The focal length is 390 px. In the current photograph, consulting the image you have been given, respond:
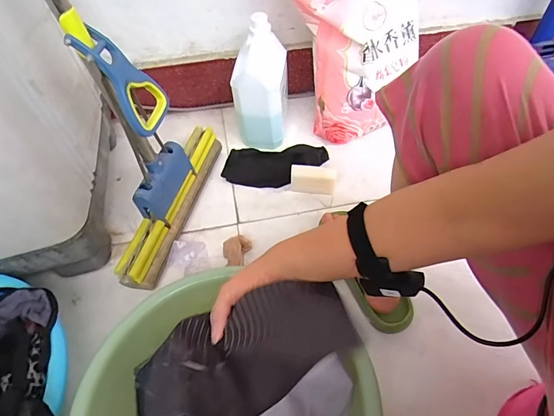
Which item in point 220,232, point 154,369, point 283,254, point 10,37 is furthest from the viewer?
point 220,232

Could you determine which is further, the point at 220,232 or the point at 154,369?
the point at 220,232

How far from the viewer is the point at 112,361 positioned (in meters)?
0.546

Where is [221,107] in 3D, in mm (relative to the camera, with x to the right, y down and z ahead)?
(-141, -258, 1013)

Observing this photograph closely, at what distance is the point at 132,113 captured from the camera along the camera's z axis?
58.3 centimetres

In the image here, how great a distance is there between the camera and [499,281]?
43.6cm

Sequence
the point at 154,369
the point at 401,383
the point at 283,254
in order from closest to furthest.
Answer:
the point at 154,369, the point at 283,254, the point at 401,383

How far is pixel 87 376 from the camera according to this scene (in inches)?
20.68

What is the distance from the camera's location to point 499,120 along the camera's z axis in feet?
1.233

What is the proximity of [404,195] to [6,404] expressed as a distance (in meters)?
0.509

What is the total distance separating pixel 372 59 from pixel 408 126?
370mm

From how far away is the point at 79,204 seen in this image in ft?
2.108

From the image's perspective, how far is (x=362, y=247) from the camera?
39.8 centimetres

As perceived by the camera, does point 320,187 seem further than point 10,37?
Yes

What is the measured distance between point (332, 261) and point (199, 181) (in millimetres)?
490

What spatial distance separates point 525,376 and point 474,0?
82.6 cm

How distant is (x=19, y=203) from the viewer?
0.554 metres

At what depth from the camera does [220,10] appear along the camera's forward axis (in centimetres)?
85.5

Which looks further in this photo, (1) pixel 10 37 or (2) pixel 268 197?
(2) pixel 268 197

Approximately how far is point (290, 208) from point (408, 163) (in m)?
0.389

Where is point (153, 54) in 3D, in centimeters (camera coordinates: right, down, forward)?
(-28.4, -35.4, 92.8)

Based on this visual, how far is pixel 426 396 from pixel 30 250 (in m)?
0.681

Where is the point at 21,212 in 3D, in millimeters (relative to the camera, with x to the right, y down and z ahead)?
(-356, 6, 565)
